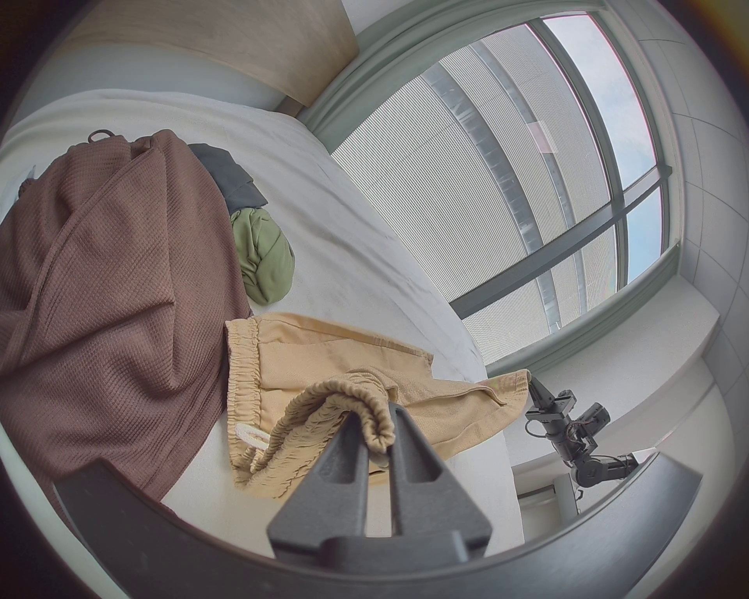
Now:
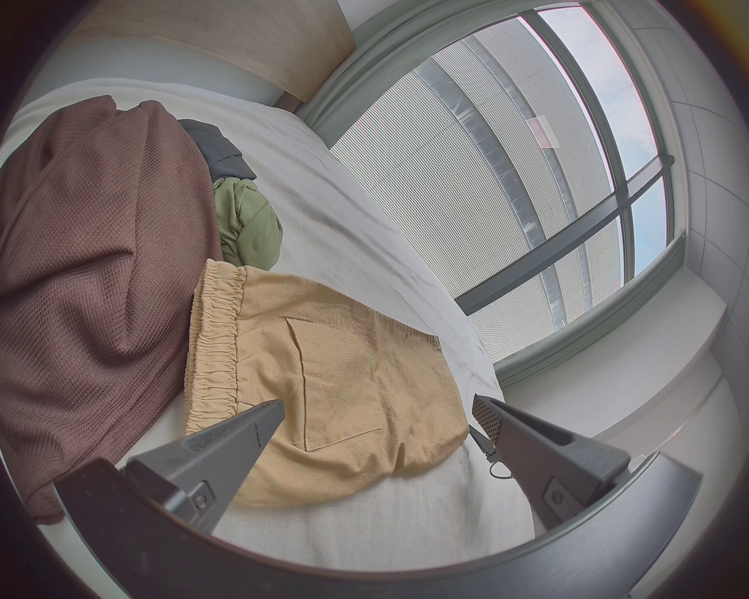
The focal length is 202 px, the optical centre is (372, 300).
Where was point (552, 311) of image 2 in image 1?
[546, 313]
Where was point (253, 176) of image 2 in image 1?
[264, 201]
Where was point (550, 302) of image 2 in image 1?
[545, 304]
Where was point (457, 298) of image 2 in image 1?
[452, 302]
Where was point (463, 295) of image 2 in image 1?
[459, 298]
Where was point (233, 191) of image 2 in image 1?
[250, 224]
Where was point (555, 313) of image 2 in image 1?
[549, 314]
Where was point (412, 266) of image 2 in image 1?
[409, 274]
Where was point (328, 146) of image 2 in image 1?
[329, 152]
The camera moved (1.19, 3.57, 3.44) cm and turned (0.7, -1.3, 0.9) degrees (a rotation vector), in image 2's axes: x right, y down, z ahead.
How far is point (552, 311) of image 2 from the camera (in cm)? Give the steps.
Same point in image 1: (546, 313)
Lens distortion: too large to triangulate
Depth by eye: about 127.5 cm
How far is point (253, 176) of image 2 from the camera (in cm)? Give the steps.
Same point in image 1: (264, 201)
Lens distortion: too large to triangulate
Depth by eye: about 23.1 cm
